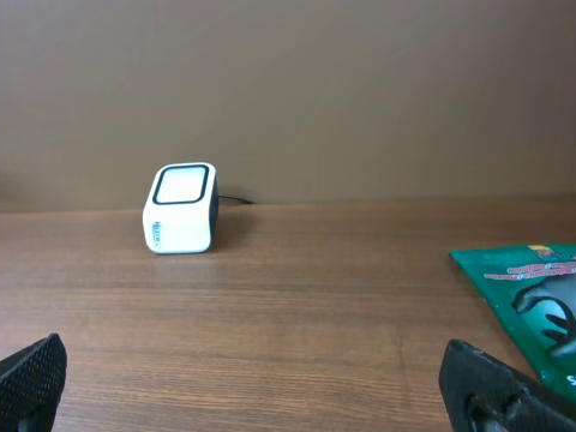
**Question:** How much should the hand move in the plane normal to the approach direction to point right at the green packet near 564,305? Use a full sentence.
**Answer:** To line the gripper up with the green packet near 564,305 in its own frame, it should move 27.5 centimetres right and 14.4 centimetres down.

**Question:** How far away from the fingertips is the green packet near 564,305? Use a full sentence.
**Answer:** Right now, the green packet near 564,305 is 37.4 centimetres from the gripper tips.

